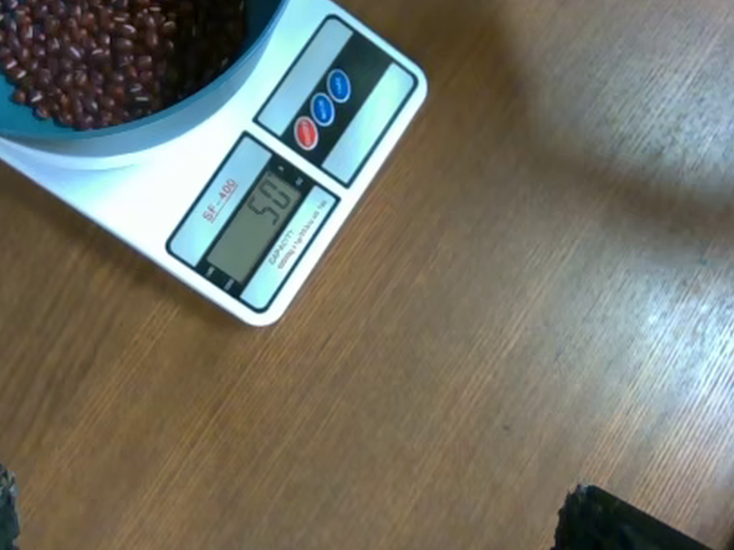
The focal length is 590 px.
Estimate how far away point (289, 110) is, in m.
0.28
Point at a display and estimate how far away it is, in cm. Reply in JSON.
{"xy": [273, 199], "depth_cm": 27.7}
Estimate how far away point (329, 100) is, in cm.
28.3
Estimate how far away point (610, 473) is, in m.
0.29
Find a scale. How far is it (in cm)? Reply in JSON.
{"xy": [233, 202], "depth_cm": 27.4}
